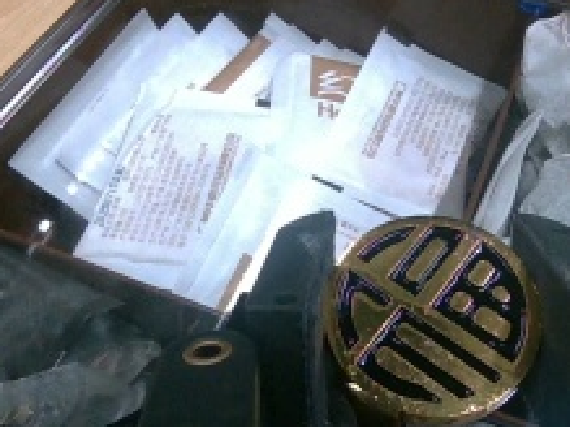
(1) Estimate, in the real 3D scene, the distance from point (x=553, y=193) to point (x=287, y=407).
1: 0.105 m
2: 0.023 m
3: 0.225 m
4: 0.049 m
Solution: 1
(2) How far off is point (x=1, y=14) from point (x=48, y=287)?
1: 0.037 m
2: 0.064 m
3: 0.190 m
4: 0.110 m
Solution: 3
(3) how far away is point (x=287, y=407) from the camera in this shot
1: 0.116 m
2: 0.031 m
3: 0.075 m
4: 0.048 m
Solution: 3
(4) What's the distance from my viewpoint to point (x=154, y=264)?
1: 0.695 m
2: 0.334 m
3: 0.161 m
4: 0.077 m
Solution: 3
(5) How far is point (x=48, y=287) from where the picture was taken?
1: 0.407 m
2: 0.684 m
3: 0.242 m
4: 0.144 m
Solution: 4
(6) If you stretched a string from point (x=212, y=352) straight to point (x=154, y=264), how long would it be?
1: 0.059 m
2: 0.040 m
3: 0.134 m
4: 0.089 m
Solution: 4
(7) the depth at point (x=212, y=352)?
1: 0.138 m
2: 0.075 m
Solution: 2
